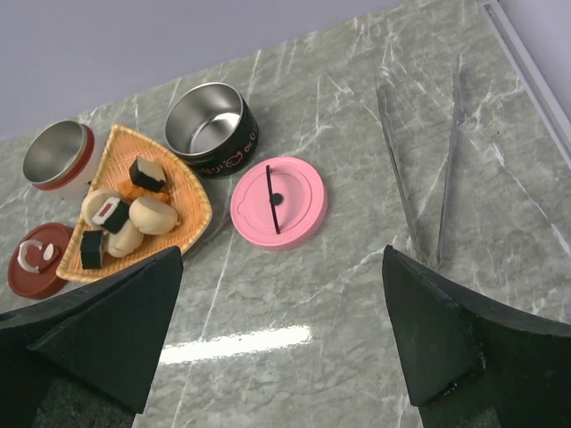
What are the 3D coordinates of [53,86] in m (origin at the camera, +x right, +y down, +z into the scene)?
(-0.418, -0.220, 0.610)

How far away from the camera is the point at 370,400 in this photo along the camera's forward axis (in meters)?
0.337

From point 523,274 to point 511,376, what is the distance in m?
0.341

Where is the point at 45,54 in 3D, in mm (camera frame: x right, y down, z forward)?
(-394, -252, 556)

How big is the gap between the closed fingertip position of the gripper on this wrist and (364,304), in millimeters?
252

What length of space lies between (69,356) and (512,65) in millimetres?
533

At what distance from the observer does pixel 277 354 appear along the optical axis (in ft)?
1.244

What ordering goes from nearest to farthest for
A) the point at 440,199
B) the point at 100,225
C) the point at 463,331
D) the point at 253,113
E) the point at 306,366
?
the point at 463,331
the point at 306,366
the point at 440,199
the point at 100,225
the point at 253,113

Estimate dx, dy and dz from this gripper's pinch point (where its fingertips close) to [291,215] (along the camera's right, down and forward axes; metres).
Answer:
(0.004, -0.015, 0.272)

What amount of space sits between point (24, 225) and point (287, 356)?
504 mm

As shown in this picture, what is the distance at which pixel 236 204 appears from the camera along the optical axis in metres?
0.449

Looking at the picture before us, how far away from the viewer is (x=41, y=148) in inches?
21.05

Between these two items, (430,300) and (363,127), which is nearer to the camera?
(430,300)

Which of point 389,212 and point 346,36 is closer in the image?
point 389,212

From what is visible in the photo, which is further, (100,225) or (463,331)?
(100,225)

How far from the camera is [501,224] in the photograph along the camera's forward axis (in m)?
0.366

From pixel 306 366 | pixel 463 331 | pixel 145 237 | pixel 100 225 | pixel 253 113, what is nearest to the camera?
pixel 463 331

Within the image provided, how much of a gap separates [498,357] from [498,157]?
39.6 centimetres

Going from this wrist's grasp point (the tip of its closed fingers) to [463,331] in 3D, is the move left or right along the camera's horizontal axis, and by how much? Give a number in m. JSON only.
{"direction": "right", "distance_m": 0.043}

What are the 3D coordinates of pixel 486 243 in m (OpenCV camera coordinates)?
(0.202, 0.033, 0.363)

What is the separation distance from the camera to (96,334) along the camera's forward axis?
8.7 centimetres

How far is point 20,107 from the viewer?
2.098 ft

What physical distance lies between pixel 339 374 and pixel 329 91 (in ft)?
1.215

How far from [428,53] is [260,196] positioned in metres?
0.307

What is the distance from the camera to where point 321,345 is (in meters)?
0.370

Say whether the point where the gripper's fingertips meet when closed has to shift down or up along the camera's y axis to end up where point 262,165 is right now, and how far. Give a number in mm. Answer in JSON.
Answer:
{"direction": "up", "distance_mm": 80}

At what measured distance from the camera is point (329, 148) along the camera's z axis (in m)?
0.466
